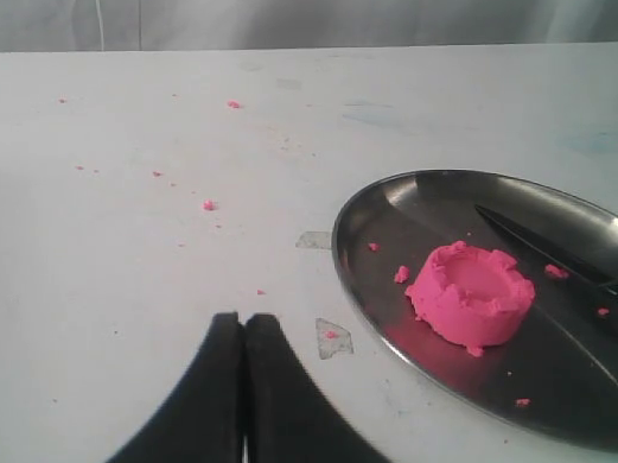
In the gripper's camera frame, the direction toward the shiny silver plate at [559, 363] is down.
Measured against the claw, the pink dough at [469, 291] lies right.
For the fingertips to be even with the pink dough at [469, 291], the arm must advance 21.1 centimeters.
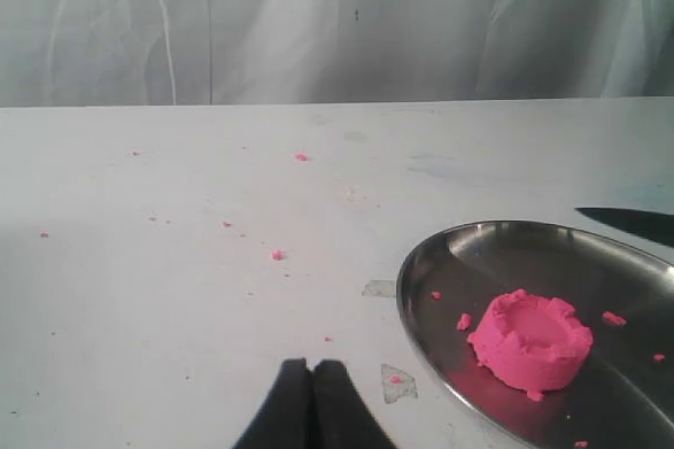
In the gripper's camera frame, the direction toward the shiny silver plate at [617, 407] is down.
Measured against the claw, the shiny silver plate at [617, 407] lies right.
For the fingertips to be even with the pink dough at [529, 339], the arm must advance 20.5 centimeters.
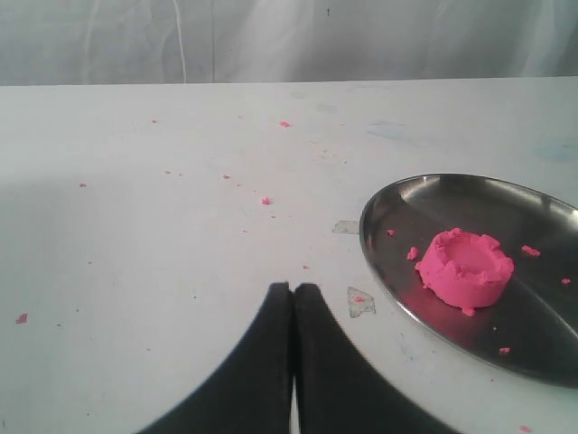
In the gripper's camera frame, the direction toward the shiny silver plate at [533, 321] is down.
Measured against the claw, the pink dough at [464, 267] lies right.
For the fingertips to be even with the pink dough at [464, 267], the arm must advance 20.6 centimeters.
